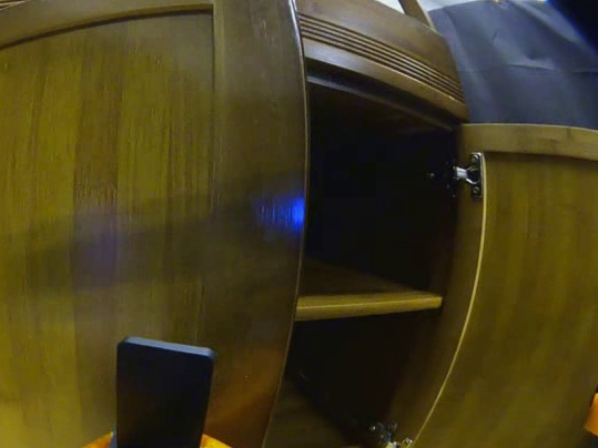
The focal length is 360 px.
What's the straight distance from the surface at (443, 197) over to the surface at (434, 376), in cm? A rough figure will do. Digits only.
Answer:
22
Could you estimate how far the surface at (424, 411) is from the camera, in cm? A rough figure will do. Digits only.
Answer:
36
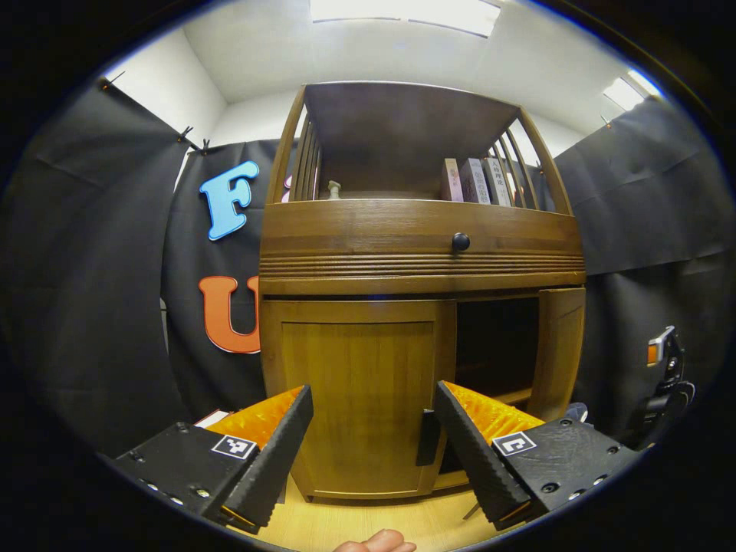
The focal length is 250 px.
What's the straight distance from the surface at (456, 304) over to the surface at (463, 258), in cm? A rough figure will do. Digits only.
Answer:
6
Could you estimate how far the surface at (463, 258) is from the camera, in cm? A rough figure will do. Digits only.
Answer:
28
